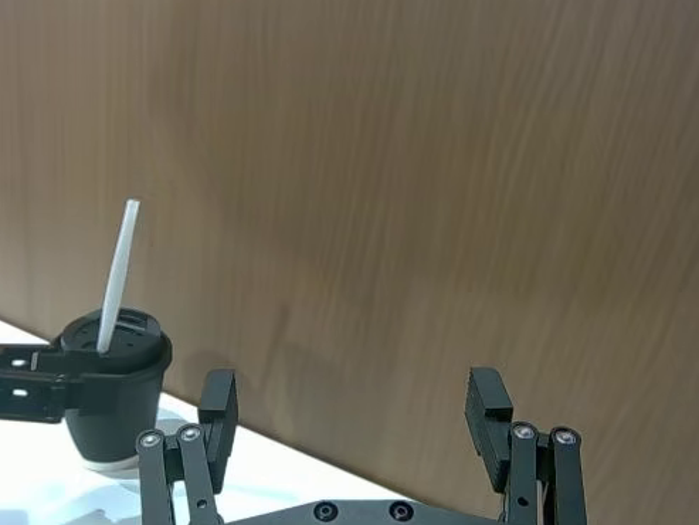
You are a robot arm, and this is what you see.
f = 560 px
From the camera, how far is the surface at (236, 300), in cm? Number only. 46.9
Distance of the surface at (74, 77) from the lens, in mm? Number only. 470
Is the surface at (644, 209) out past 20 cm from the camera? yes
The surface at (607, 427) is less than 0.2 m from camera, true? no
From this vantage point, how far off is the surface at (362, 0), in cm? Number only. 36.5
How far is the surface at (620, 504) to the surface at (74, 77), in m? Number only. 0.544
